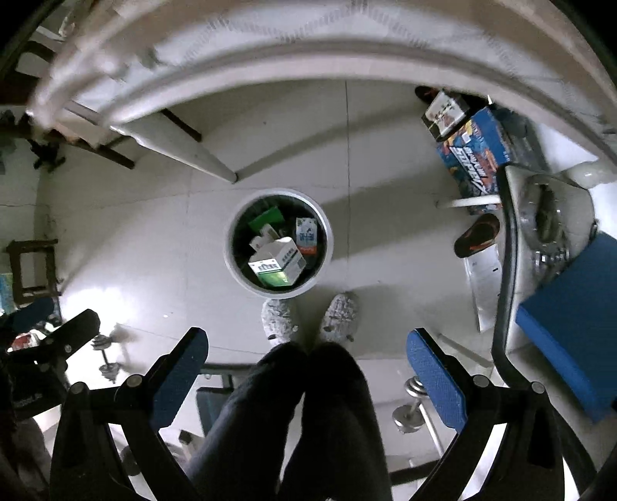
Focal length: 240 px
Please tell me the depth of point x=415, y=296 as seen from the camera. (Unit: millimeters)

Roughly 764 mm.

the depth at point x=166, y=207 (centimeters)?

It's 82.4 cm away.

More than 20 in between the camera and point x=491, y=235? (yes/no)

Yes

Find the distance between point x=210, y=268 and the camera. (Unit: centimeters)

Its depth is about 82.1 cm.

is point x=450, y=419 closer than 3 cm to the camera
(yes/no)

No

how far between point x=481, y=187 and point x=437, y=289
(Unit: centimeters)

They're about 38.7 cm apart.

